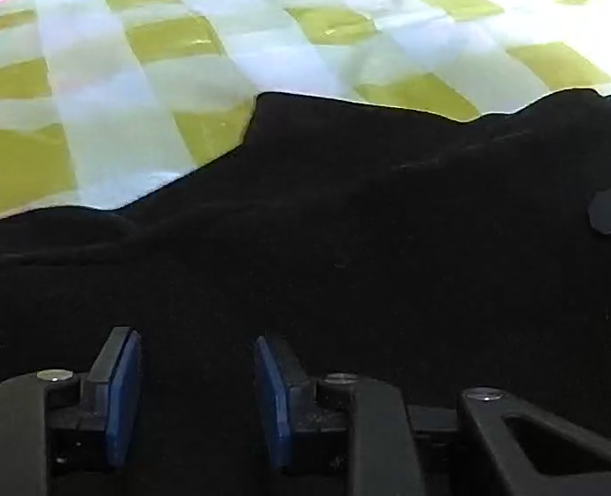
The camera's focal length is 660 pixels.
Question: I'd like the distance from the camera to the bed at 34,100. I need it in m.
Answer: about 0.333m

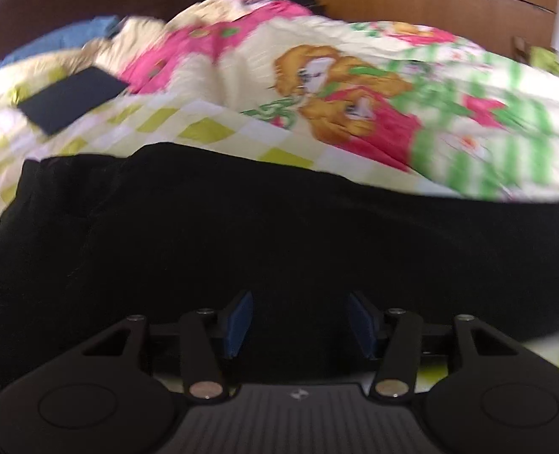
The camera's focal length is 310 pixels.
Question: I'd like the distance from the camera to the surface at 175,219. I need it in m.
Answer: about 0.243m

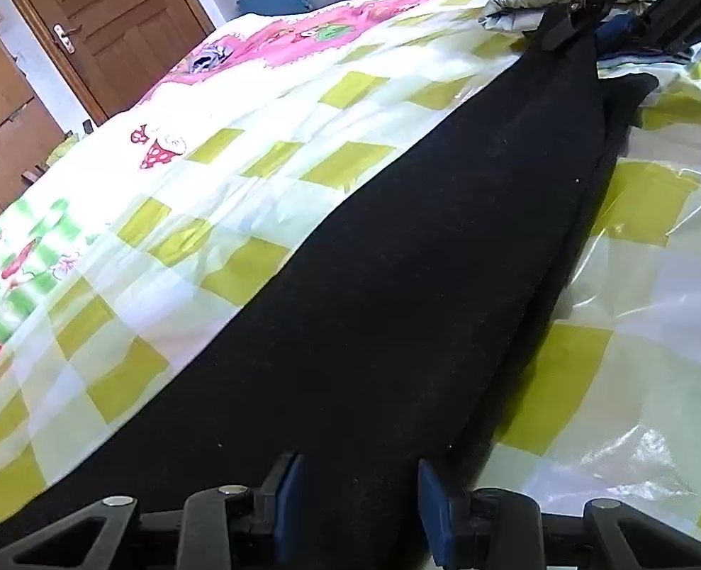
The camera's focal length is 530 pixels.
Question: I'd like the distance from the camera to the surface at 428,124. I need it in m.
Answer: about 0.396m

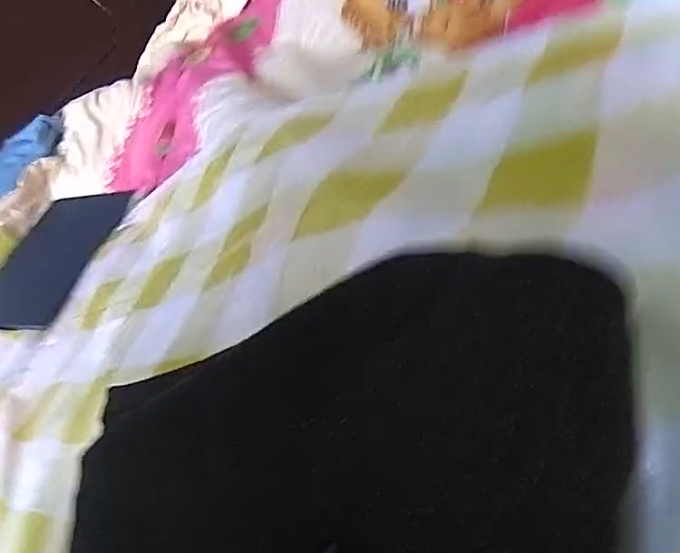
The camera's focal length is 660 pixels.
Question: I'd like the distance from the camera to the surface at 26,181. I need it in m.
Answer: about 0.857m

